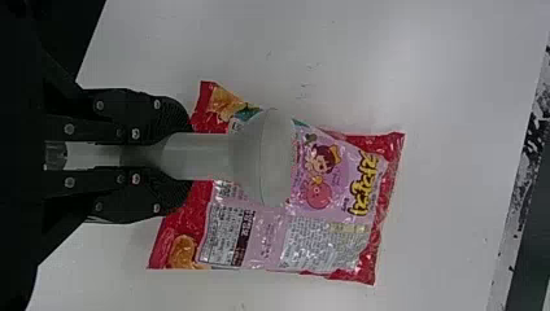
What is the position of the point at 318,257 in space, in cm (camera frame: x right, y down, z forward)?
(3.9, 10.2, 27.9)

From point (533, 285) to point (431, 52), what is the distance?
1.985m

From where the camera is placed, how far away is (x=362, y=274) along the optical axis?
0.316m

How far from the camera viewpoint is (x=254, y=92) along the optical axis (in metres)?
0.306

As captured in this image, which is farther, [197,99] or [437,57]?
[437,57]

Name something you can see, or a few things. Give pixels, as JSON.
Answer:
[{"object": "scanner", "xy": [262, 156]}]

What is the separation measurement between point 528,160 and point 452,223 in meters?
1.669

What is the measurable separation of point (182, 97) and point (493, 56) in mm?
454

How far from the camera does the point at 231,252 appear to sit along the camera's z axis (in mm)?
252

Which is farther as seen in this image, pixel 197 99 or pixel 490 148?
pixel 490 148

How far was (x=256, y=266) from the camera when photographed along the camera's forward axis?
26.3 centimetres

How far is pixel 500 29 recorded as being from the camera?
0.427 meters

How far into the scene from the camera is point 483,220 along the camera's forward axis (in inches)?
16.58

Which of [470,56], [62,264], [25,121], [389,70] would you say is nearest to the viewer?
[25,121]

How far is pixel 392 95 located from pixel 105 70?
326 millimetres

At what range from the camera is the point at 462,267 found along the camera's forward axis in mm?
409

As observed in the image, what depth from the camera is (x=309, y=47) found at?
326mm

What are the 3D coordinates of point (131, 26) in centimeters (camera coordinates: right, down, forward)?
(-14.1, -12.2, 26.7)
